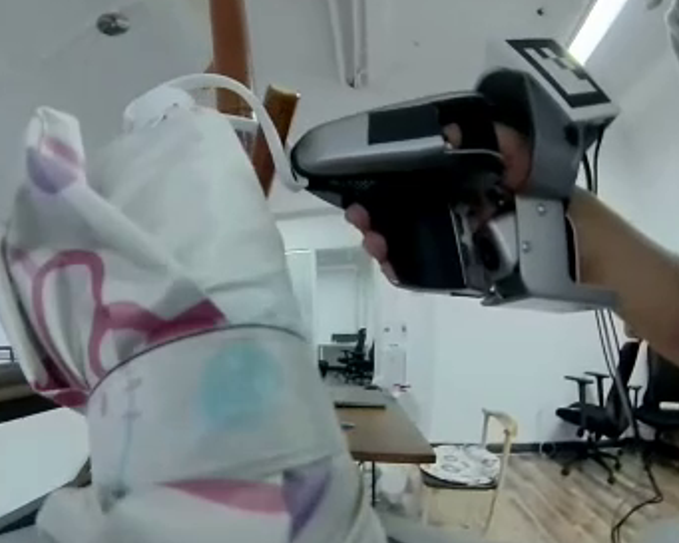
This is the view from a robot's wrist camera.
Looking at pixel [466, 327] and pixel [22, 333], what sits nearer the lens is pixel [22, 333].
Pixel [102, 382] is at a depth of 6cm.
From the lens, the folded umbrella at [188, 410] is about 6cm away.
Seen from the camera, pixel [325, 518] lies at a depth of 6cm.
The direct distance between the folded umbrella at [188, 410] and pixel [22, 333] works out to 7cm.
The direct distance between pixel [466, 327] and pixel [502, 402] works out to 80cm.
Comparing how far pixel [502, 402] and pixel [134, 205] are from the camera, the nearer is pixel [134, 205].
